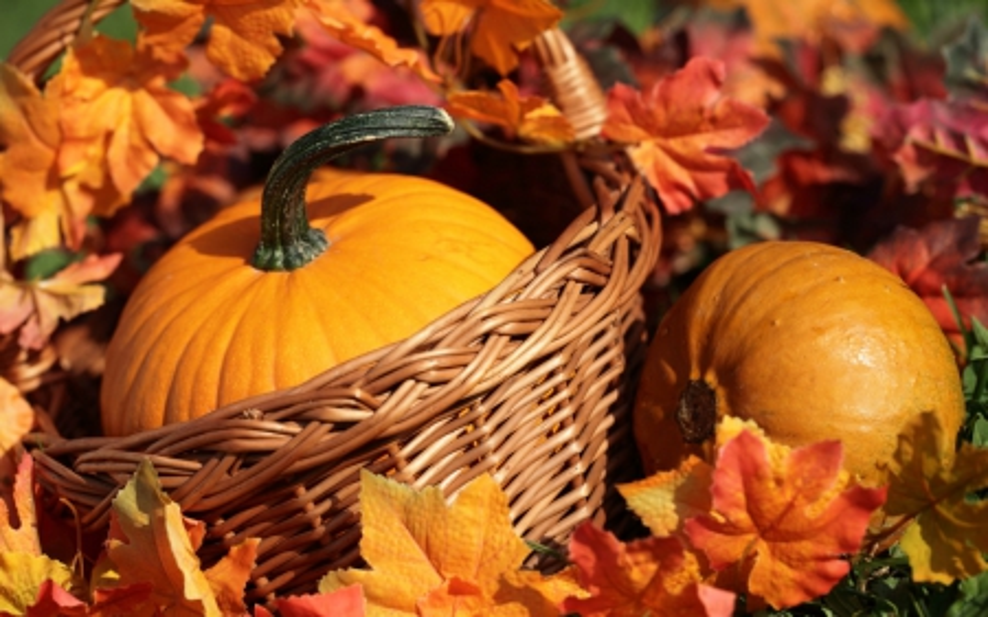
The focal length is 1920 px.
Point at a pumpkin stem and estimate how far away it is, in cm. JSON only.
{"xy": [312, 154], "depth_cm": 82.4}
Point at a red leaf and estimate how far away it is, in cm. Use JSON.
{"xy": [686, 132], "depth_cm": 92.1}
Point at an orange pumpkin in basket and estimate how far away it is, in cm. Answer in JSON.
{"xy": [304, 279], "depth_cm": 84.7}
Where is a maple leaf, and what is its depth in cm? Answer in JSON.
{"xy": [444, 554], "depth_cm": 75.3}
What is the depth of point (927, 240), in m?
0.92
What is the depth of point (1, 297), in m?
0.92
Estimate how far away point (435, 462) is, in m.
0.79
